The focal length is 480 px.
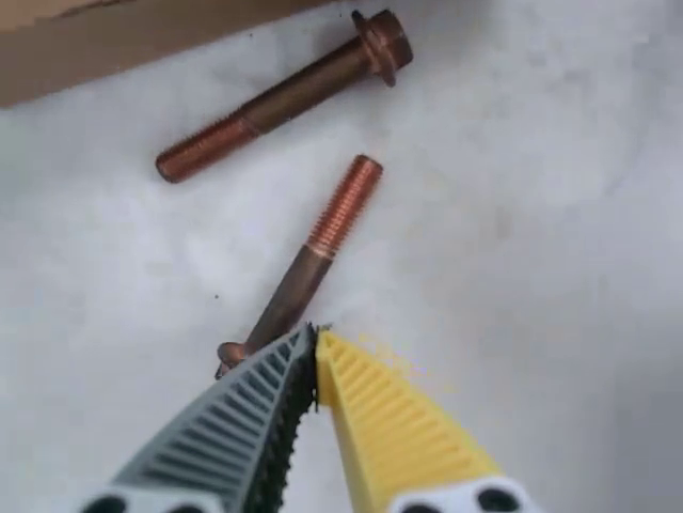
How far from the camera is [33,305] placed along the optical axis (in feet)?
0.47

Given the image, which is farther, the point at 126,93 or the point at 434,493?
the point at 126,93

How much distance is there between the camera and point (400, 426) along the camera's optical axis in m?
0.10

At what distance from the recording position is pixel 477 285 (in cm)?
14.1

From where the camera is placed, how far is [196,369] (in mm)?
143

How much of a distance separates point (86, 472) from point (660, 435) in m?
0.17

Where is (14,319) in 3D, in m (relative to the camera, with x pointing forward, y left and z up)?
(0.143, 0.097, -0.018)

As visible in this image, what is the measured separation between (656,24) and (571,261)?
6.9cm

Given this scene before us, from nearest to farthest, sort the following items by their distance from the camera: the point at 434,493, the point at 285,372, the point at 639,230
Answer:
the point at 434,493 → the point at 285,372 → the point at 639,230

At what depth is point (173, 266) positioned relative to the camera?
0.14 metres

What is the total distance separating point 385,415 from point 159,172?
0.09 m

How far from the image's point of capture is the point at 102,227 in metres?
0.14

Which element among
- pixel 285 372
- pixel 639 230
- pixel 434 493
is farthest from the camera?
pixel 639 230

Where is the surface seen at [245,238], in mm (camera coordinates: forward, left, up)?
(138, 28, 6)

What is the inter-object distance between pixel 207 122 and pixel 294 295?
54 mm

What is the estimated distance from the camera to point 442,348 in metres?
0.14

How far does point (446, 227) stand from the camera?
0.456 feet

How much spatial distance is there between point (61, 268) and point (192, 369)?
1.88 inches

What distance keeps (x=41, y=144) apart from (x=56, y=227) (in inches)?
0.93

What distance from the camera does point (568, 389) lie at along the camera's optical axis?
0.14m

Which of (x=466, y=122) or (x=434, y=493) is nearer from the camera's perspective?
(x=434, y=493)

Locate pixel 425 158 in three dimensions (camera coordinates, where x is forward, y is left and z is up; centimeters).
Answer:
(13.7, -2.3, 2.8)

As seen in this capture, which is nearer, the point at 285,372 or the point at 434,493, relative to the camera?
the point at 434,493
